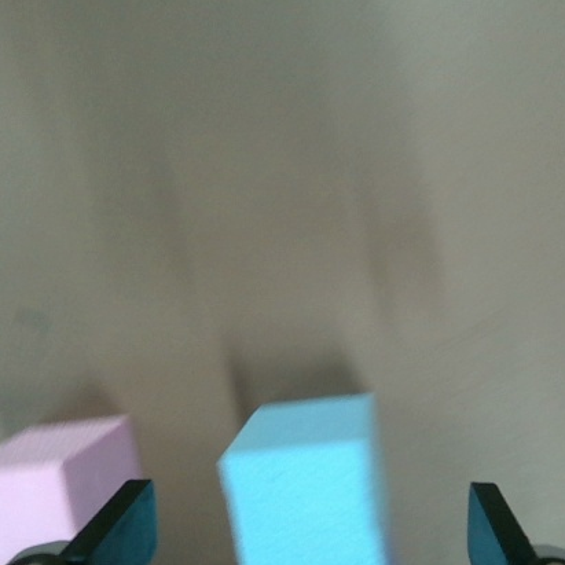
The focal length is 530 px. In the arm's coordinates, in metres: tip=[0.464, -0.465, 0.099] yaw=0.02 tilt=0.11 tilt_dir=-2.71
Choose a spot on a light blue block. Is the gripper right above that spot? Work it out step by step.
Light blue block: pixel (303, 473)
Going straight down, the gripper lands at: (327, 461)
Gap right in the picture ≈ -0.010 m
Gap up in the picture ≈ -0.005 m
Picture right, in the arm's axes = (cos(yaw), sin(yaw)) = (cos(0.02), sin(0.02)) = (1.000, 0.020)
Picture up, in the arm's axes = (-sin(yaw), cos(yaw)) = (-0.020, 1.000)
Move = gap right × picture right + gap up × picture up = -0.010 × (1.000, 0.020) + (-0.005) × (-0.020, 1.000) = (-0.010, -0.005) m
Goal = tip + move = (0.464, -0.465) + (-0.010, -0.005) = (0.454, -0.470) m
Distance to move = √((-0.010)² + (-0.005)²) = 0.011 m
Lined up (within 0.02 m)? 0.011 < 0.02, so yes
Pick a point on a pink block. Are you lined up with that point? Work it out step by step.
Pink block: pixel (30, 491)
Going straight down, the gripper lands at: (327, 461)
Gap right in the picture ≈ -0.133 m
Gap up in the picture ≈ -0.022 m
Picture right, in the arm's axes = (cos(yaw), sin(yaw)) = (cos(0.02), sin(0.02)) = (1.000, 0.020)
Picture up, in the arm's axes = (-sin(yaw), cos(yaw)) = (-0.020, 1.000)
Move = gap right × picture right + gap up × picture up = -0.133 × (1.000, 0.020) + (-0.022) × (-0.020, 1.000) = (-0.133, -0.025) m
Goal = tip + move = (0.464, -0.465) + (-0.133, -0.025) = (0.331, -0.490) m
Distance to move = √((-0.133)² + (-0.025)²) = 0.135 m
Lined up (within 0.02 m)? 0.135 ≥ 0.02, so no
